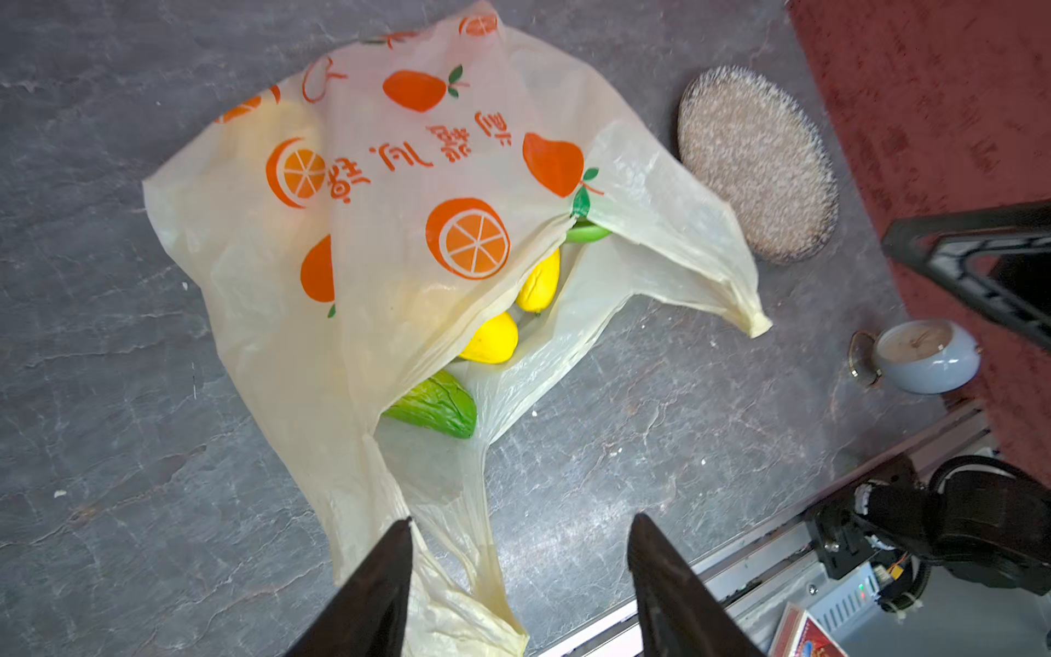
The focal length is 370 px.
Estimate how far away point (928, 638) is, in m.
0.433
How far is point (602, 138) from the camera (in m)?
0.277
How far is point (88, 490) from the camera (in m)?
0.242
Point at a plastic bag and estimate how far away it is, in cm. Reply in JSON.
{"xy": [428, 138], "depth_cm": 24.4}
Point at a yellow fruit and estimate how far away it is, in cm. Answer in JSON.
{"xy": [490, 347], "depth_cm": 29.8}
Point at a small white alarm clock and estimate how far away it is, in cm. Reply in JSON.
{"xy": [925, 354], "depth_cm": 43.4}
